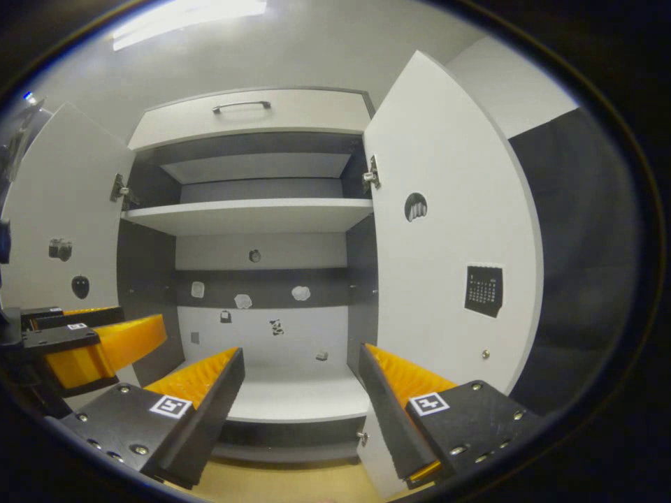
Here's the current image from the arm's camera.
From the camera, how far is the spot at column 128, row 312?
0.319 m

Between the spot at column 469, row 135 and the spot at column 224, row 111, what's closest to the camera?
the spot at column 469, row 135

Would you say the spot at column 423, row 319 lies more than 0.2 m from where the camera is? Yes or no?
yes

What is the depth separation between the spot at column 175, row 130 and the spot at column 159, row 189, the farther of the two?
0.122 m

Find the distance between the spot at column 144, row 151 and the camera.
0.311 m

